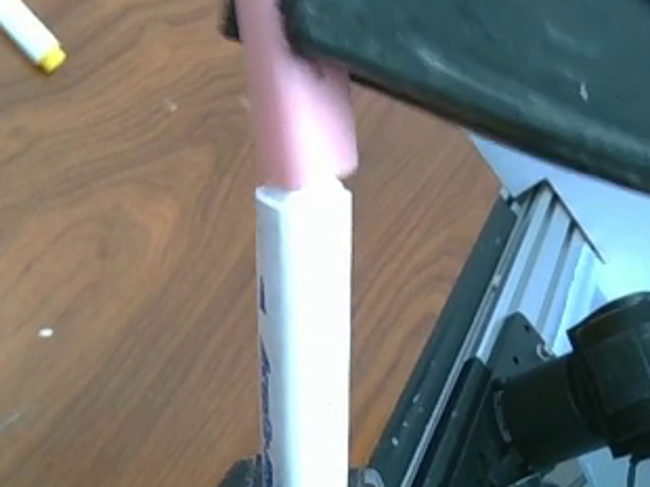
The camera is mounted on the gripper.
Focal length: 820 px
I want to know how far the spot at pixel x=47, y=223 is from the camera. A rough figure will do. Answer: Roughly 36 cm.
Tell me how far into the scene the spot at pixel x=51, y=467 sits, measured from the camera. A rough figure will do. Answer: Roughly 30 cm.
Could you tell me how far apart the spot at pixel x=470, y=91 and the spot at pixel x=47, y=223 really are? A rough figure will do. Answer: Roughly 29 cm.
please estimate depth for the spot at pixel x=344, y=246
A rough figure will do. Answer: Roughly 10 cm.
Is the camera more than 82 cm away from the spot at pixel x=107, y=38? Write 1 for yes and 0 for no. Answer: 0
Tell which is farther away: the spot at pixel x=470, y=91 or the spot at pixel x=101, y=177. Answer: The spot at pixel x=101, y=177.
